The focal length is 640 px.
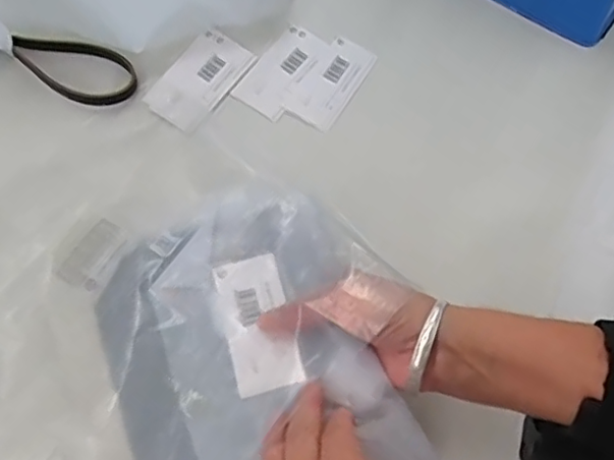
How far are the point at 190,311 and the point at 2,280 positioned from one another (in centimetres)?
15.1

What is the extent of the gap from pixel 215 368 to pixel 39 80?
283 millimetres

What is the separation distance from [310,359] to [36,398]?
0.176 meters

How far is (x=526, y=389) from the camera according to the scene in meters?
0.339

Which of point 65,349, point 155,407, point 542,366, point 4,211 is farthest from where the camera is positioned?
point 4,211

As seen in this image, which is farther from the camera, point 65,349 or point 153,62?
point 153,62

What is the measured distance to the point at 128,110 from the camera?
50.4 cm

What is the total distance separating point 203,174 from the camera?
0.465 metres

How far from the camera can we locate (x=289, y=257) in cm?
40.2

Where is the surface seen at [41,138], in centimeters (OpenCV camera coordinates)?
(-20.5, -7.0, 50.1)

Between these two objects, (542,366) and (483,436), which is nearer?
(542,366)

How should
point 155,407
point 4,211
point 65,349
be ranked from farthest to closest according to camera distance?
point 4,211
point 65,349
point 155,407

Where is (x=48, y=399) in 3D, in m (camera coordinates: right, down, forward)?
(-0.160, 0.105, 0.403)

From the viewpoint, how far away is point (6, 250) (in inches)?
18.15

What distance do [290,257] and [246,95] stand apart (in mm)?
166

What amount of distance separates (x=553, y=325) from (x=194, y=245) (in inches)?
8.60

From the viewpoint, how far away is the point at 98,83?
0.508m

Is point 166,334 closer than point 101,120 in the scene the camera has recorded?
Yes

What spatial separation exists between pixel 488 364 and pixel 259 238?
0.519ft

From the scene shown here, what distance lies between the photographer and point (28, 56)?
51.1 cm

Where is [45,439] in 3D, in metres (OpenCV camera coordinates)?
(-0.156, 0.125, 0.388)

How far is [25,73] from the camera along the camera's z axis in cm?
51.2

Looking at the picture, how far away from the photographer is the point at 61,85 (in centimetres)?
50.2
